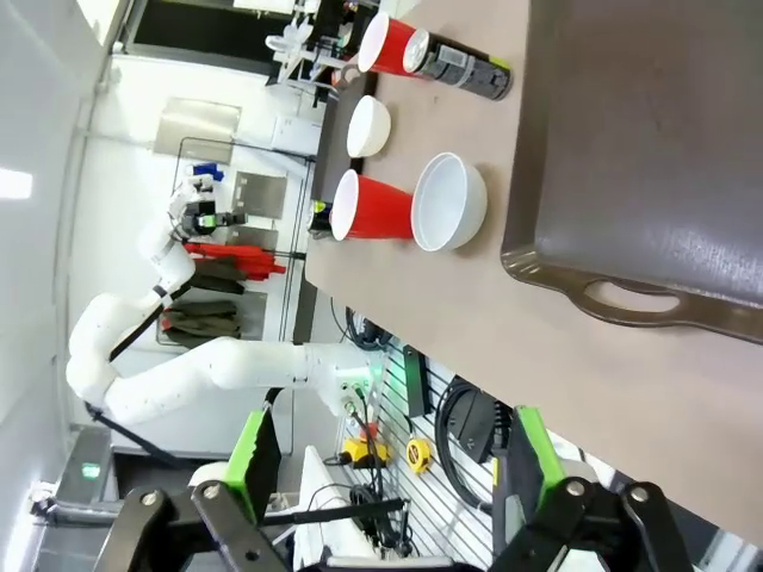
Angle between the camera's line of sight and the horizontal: 25 degrees
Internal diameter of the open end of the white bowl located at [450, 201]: 11.0 cm
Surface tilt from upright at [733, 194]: 89 degrees
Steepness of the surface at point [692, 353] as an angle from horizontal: 0 degrees
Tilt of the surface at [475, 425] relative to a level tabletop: 3 degrees
